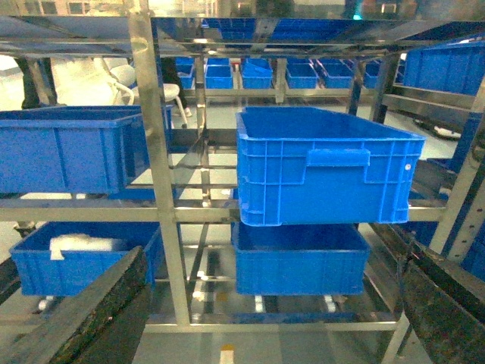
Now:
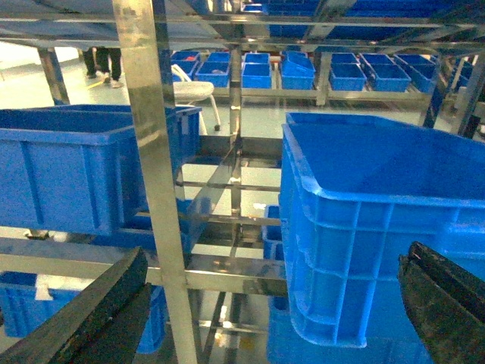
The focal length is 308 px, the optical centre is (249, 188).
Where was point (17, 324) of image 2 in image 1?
[33, 283]
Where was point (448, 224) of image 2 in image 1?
[310, 150]
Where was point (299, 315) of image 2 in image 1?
[244, 212]
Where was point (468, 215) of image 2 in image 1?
[320, 145]
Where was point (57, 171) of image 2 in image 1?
[80, 148]
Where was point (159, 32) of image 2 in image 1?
[155, 56]
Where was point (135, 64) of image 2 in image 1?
[142, 75]
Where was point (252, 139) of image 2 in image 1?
[217, 130]
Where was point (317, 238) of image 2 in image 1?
[248, 163]
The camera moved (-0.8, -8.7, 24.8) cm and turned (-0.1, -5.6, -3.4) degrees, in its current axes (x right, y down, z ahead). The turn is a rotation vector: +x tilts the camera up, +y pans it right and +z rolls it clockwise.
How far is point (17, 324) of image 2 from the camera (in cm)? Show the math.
In image 1: (33, 283)
Lens distortion: small
Without the rotation = (33, 283) rotated by (0.1, 5.6, 3.4) degrees = (70, 265)
Parallax in y = 265 - 324 = -59 px
Pixels from centre = 265 - 188 = 77 px
Depth = (focal length · move down - pixels from centre · move ahead) / parallax = (308 · (-8.7) - 77 · 24.8) / (-59) = (-2679.6 - 1909.6) / (-59) = -4589.2 / (-59) = 77.8 cm
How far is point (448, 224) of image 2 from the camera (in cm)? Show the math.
In image 1: (310, 150)
Lens distortion: small
Without the rotation = (310, 150) rotated by (0.1, 5.6, 3.4) degrees = (344, 153)
Parallax in x = 344 - 448 = -104 px
Pixels from centre = 344 - 249 = 95 px
Depth = (focal length · move right - pixels from centre · move ahead) / parallax = (308 · (-0.8) - 95 · 24.8) / (-104) = (-246.4 - 2356) / (-104) = -2602.4 / (-104) = 25.0 cm
